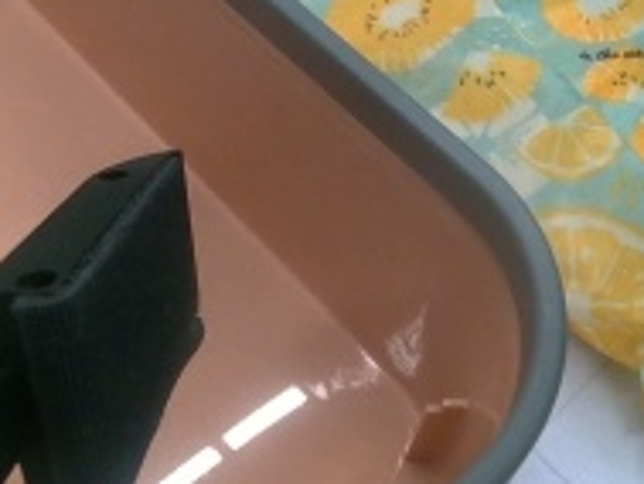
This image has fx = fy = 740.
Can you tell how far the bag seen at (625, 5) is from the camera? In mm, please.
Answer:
261
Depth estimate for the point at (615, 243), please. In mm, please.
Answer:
197
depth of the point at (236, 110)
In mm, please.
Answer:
182
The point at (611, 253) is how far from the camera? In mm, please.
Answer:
196
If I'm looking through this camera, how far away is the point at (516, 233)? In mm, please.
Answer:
115
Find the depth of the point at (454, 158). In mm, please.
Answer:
123
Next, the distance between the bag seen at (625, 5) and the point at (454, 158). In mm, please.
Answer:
179
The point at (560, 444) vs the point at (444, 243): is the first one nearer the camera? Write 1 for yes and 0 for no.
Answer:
0
